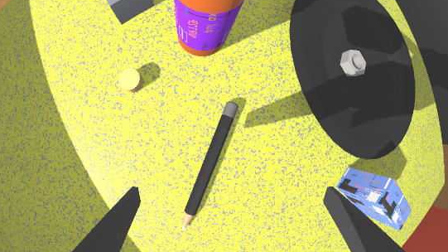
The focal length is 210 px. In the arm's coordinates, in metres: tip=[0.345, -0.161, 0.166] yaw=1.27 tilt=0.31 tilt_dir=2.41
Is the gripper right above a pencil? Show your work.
Pencil: at (209, 162)
Spot straight below the gripper: (216, 168)
Error right in the image ≈ -0.006 m
Error up in the image ≈ 0.007 m
Image right, in the arm's axes = (cos(yaw), sin(yaw)) = (cos(1.27), sin(1.27)) = (0.296, 0.955)
Image up, in the arm's axes = (-sin(yaw), cos(yaw)) = (-0.955, 0.296)
Move = error right * image right + error up * image up = -0.006 * (0.296, 0.955) + 0.007 * (-0.955, 0.296) = (-0.008, -0.004) m
Target = tip + move = (0.345, -0.161) + (-0.008, -0.004) = (0.337, -0.165) m
Length of the move = sqrt((-0.008)^2 + (-0.004)^2) = 0.009 m
Lined up (within 0.02 m)? 0.009 < 0.02, so yes
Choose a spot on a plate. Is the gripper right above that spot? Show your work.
Plate: at (340, 98)
Spot straight below the gripper: (216, 168)
Error right in the image ≈ 0.128 m
Error up in the image ≈ 0.067 m
Image right, in the arm's axes = (cos(yaw), sin(yaw)) = (cos(1.27), sin(1.27)) = (0.296, 0.955)
Image up, in the arm's axes = (-sin(yaw), cos(yaw)) = (-0.955, 0.296)
Move = error right * image right + error up * image up = 0.128 * (0.296, 0.955) + 0.067 * (-0.955, 0.296) = (-0.026, 0.142) m
Target = tip + move = (0.345, -0.161) + (-0.026, 0.142) = (0.319, -0.019) m
Length of the move = sqrt((-0.026)^2 + 0.142^2) = 0.144 m
Lined up (within 0.02 m)? 0.144 >= 0.02, so no
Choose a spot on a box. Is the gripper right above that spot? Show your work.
Box: at (375, 196)
Spot straight below the gripper: (216, 168)
Error right in the image ≈ 0.131 m
Error up in the image ≈ -0.022 m
Image right, in the arm's axes = (cos(yaw), sin(yaw)) = (cos(1.27), sin(1.27)) = (0.296, 0.955)
Image up, in the arm's axes = (-sin(yaw), cos(yaw)) = (-0.955, 0.296)
Move = error right * image right + error up * image up = 0.131 * (0.296, 0.955) + (-0.022) * (-0.955, 0.296) = (0.060, 0.119) m
Target = tip + move = (0.345, -0.161) + (0.060, 0.119) = (0.405, -0.042) m
Length of the move = sqrt(0.060^2 + 0.119^2) = 0.133 m
Lined up (within 0.02 m)? 0.133 >= 0.02, so no
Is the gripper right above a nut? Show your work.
Nut: at (356, 60)
Spot straight below the gripper: (216, 168)
Error right in the image ≈ 0.151 m
Error up in the image ≈ 0.110 m
Image right, in the arm's axes = (cos(yaw), sin(yaw)) = (cos(1.27), sin(1.27)) = (0.296, 0.955)
Image up, in the arm's axes = (-sin(yaw), cos(yaw)) = (-0.955, 0.296)
Move = error right * image right + error up * image up = 0.151 * (0.296, 0.955) + 0.110 * (-0.955, 0.296) = (-0.060, 0.177) m
Target = tip + move = (0.345, -0.161) + (-0.060, 0.177) = (0.285, 0.016) m
Length of the move = sqrt((-0.060)^2 + 0.177^2) = 0.187 m
Lined up (within 0.02 m)? 0.187 >= 0.02, so no
